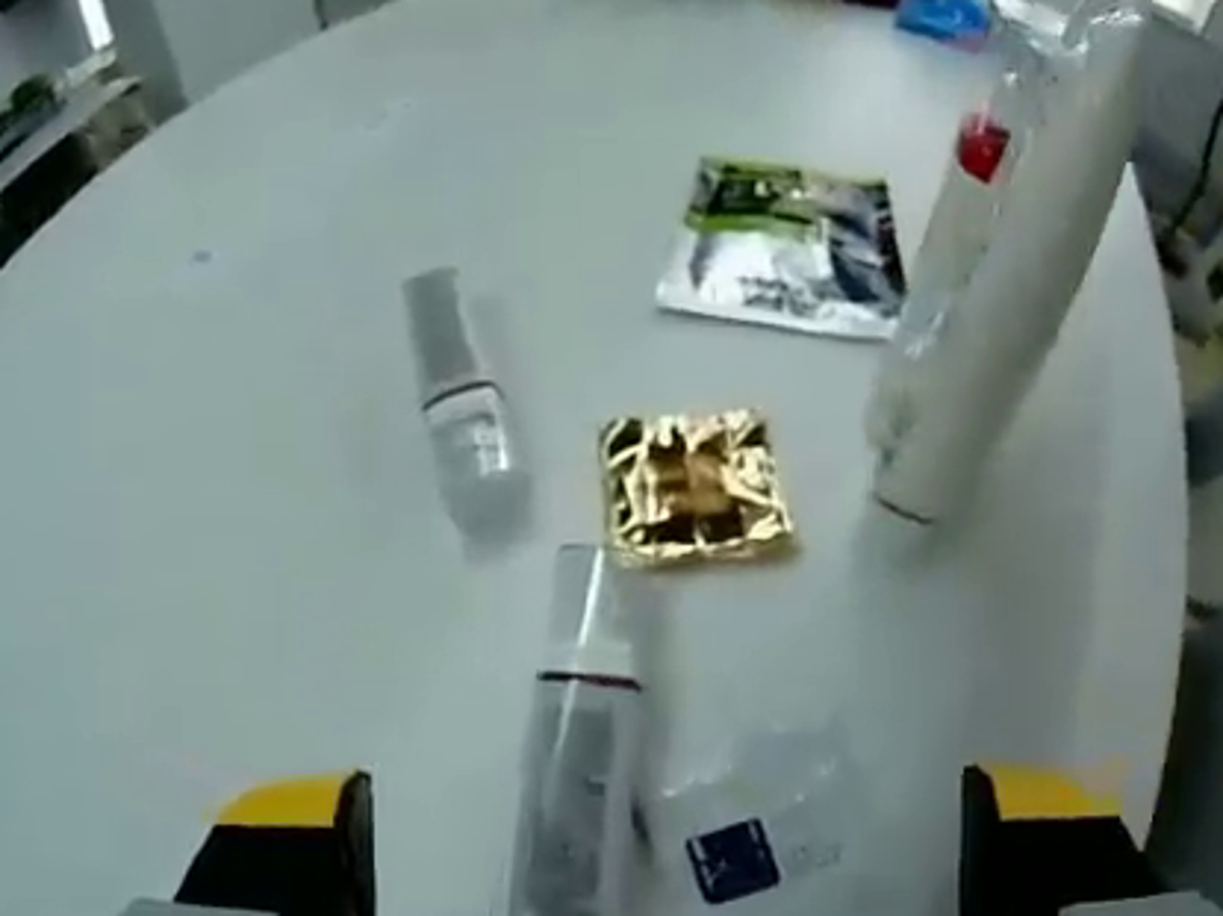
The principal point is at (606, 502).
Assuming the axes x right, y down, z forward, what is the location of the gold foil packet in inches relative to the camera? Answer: 0.6, -0.2, 8.5
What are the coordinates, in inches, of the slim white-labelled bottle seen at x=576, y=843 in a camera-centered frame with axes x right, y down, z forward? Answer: -0.7, 3.2, 5.4
